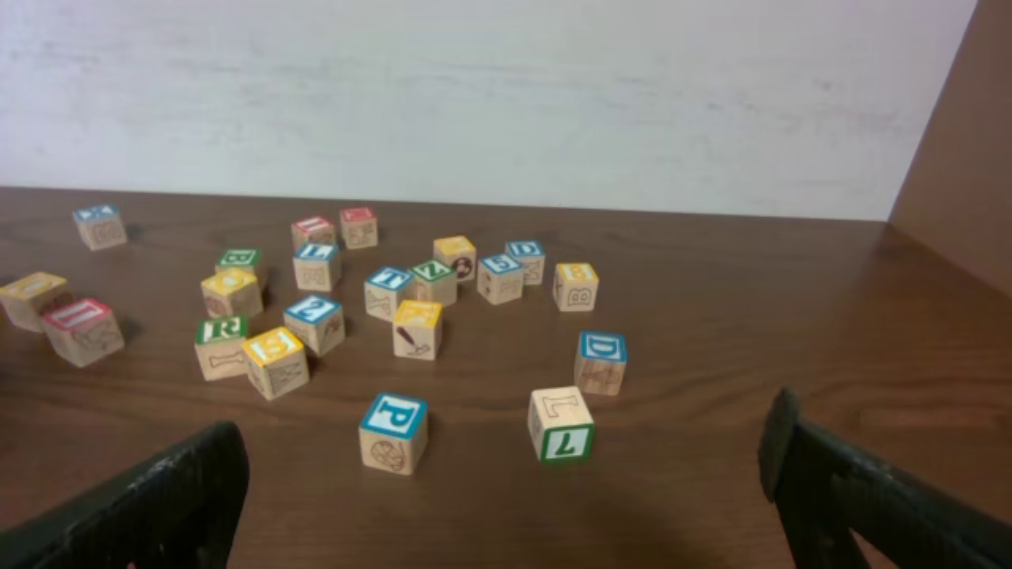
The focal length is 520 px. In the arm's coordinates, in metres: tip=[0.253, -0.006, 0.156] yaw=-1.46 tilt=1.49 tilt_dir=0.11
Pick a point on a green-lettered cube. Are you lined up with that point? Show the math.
Green-lettered cube: pixel (560, 421)
Spot straight below the gripper: below the image
Error right in the image ≈ 0.038 m
Error up in the image ≈ 0.148 m
Image right, in the arm's axes = (cos(yaw), sin(yaw)) = (cos(-1.46), sin(-1.46)) = (0.111, -0.994)
Image up, in the arm's axes = (-sin(yaw), cos(yaw)) = (0.994, 0.111)
Move = error right · image right + error up · image up = 0.038 · (0.111, -0.994) + 0.148 · (0.994, 0.111) = (0.151, -0.021) m
Target = tip + move = (0.253, -0.006) + (0.151, -0.021) = (0.404, -0.027) m
Length of the move = √(0.151² + (-0.021)²) = 0.152 m
Lined up (within 0.02 m)? 0.152 ≥ 0.02, so no
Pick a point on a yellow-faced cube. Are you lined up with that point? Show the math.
Yellow-faced cube: pixel (275, 350)
Spot straight below the gripper: below the image
Error right in the image ≈ -0.138 m
Error up in the image ≈ 0.192 m
Image right, in the arm's axes = (cos(yaw), sin(yaw)) = (cos(-1.46), sin(-1.46)) = (0.111, -0.994)
Image up, in the arm's axes = (-sin(yaw), cos(yaw)) = (0.994, 0.111)
Move = error right · image right + error up · image up = -0.138 · (0.111, -0.994) + 0.192 · (0.994, 0.111) = (0.176, 0.158) m
Target = tip + move = (0.253, -0.006) + (0.176, 0.158) = (0.429, 0.152) m
Length of the move = √(0.176² + 0.158²) = 0.237 m
Lined up (within 0.02 m)? 0.237 ≥ 0.02, so no
